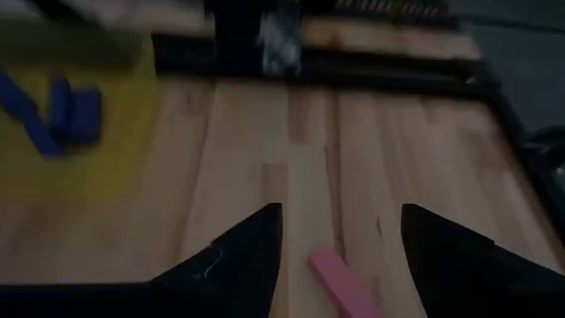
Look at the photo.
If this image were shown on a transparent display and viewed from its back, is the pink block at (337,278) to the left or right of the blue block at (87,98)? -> left
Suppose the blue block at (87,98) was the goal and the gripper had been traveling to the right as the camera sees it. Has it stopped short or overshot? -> overshot
